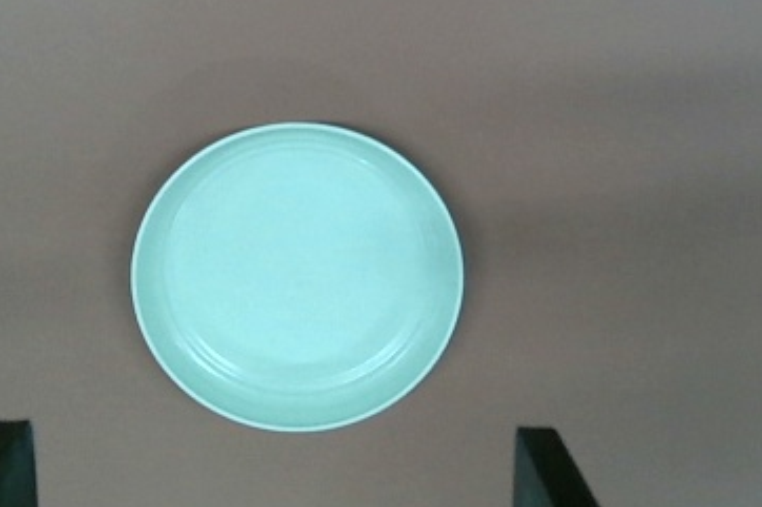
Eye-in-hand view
> How far forward along the approach axis does the green plate seen at (x=295, y=276) sit relative to the gripper's fingertips (cm)? Roughly is fine.
34 cm.
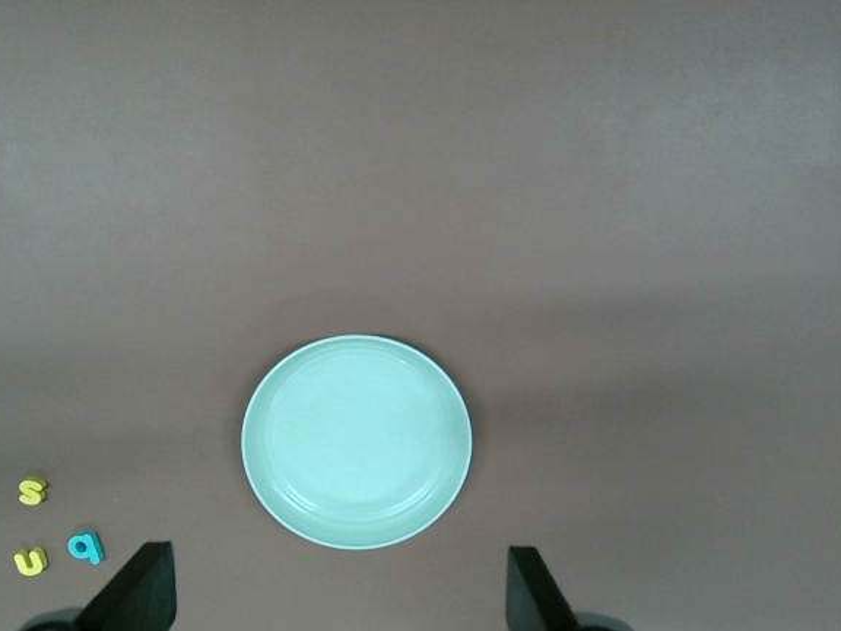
> How far forward along the approach axis does the empty green plate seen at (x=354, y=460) sit relative to the gripper's fingertips (cm)? Roughly is fine.
34 cm.
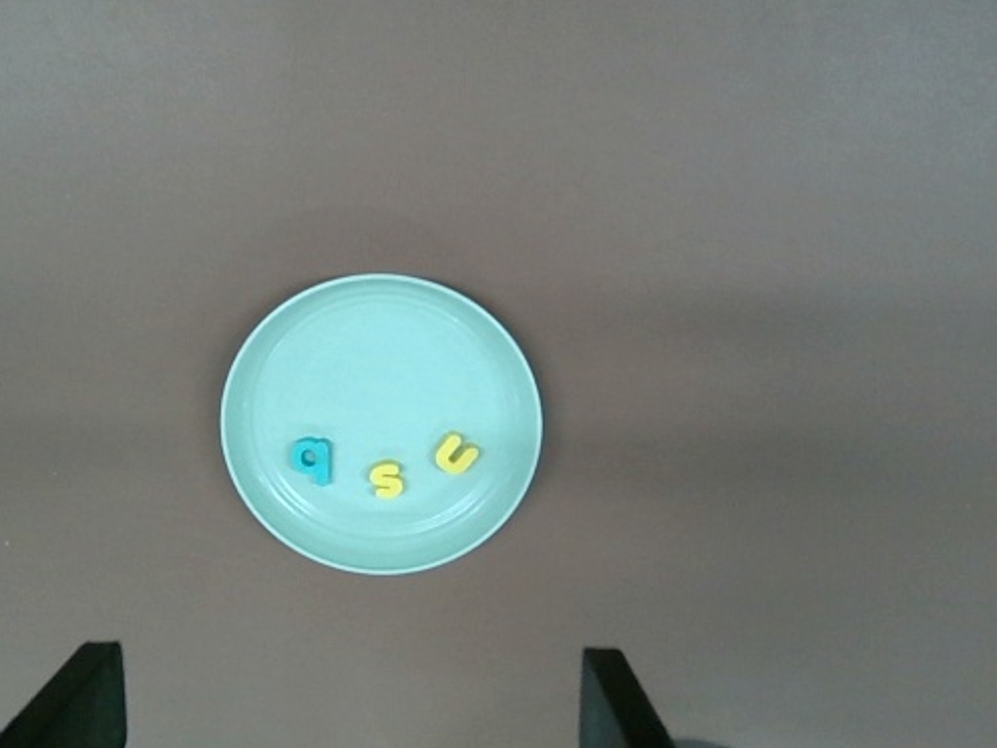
> How far forward along the approach axis does the green plate seen at (x=364, y=360) sit relative to the gripper's fingertips (cm)? Roughly is fine.
33 cm.
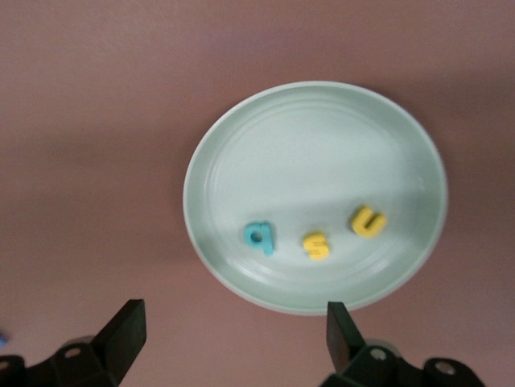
> How far forward along the approach axis does the green plate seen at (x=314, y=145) sit relative to the gripper's fingertips (cm)? Roughly is fine.
9 cm.
